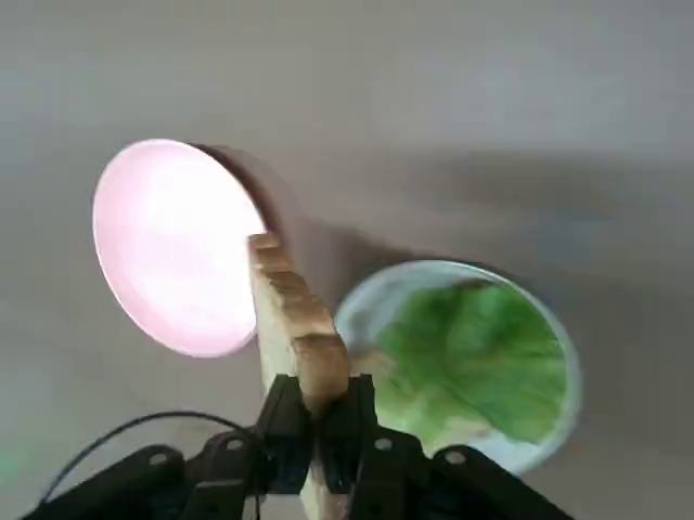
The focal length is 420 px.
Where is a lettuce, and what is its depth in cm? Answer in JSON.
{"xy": [475, 354], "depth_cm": 28.1}
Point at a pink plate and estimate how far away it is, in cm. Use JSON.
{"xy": [175, 219], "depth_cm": 39.3}
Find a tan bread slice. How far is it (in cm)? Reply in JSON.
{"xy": [319, 362], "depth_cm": 12.5}
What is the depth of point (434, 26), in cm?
27.3
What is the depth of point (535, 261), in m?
0.29
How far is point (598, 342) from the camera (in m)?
0.29
